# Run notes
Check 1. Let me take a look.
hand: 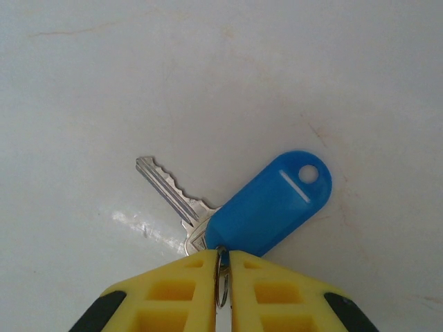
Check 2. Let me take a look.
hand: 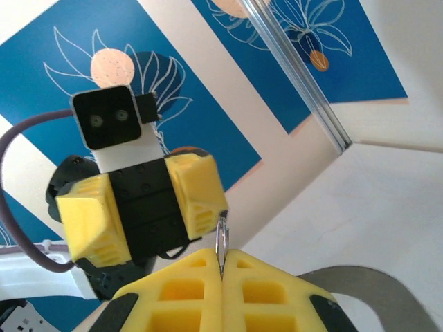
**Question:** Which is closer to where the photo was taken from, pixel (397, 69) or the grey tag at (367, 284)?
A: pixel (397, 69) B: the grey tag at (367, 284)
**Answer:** B

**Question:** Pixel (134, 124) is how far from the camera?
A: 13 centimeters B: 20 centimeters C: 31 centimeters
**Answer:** B

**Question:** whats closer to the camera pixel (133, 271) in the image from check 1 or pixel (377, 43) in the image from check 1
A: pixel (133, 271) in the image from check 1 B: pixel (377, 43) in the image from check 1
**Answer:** B

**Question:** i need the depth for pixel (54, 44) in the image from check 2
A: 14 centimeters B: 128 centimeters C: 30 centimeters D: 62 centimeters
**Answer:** D

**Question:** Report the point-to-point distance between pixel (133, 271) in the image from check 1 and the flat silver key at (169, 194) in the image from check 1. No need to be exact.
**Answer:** 4 centimeters

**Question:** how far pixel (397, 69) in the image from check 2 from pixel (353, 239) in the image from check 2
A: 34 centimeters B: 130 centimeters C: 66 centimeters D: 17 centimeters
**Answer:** A

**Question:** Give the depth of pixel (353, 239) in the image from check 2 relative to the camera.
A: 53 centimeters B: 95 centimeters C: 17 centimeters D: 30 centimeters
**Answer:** A

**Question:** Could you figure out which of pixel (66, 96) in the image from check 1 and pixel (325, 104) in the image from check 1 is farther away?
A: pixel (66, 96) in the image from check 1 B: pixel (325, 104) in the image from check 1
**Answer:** A

